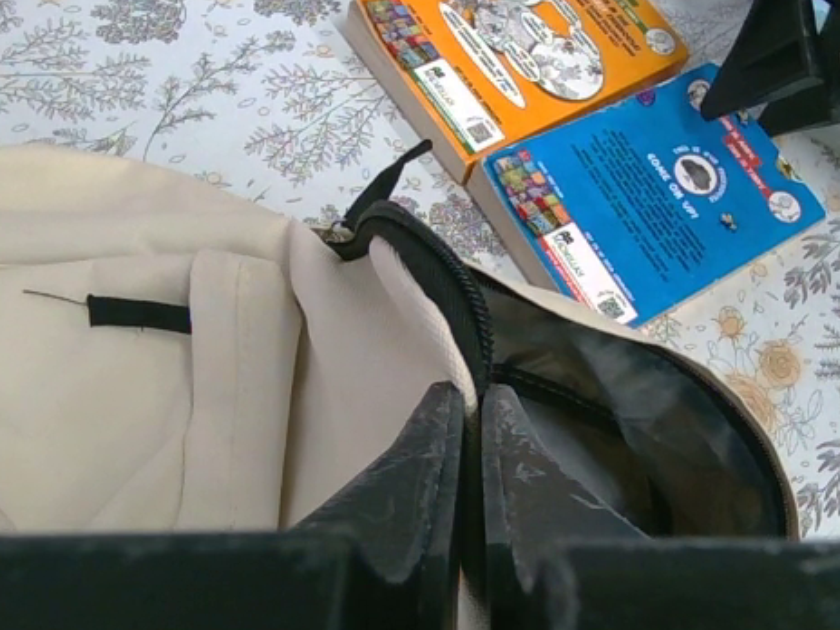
Question: What's the depth to the bag near (x=64, y=348), in cm? Roughly is fine.
Answer: 32

Question: Does the blue book near (x=639, y=200) stretch wider than 20 centimetres? (yes/no)
Answer: No

Question: Give me the range from the camera to the orange book near (x=518, y=40). (Unit: cm) Roughly is fine.
Answer: 50

Question: Depth estimate for the blue book near (x=639, y=200), please. (Unit: cm) Roughly is fine.
Answer: 47

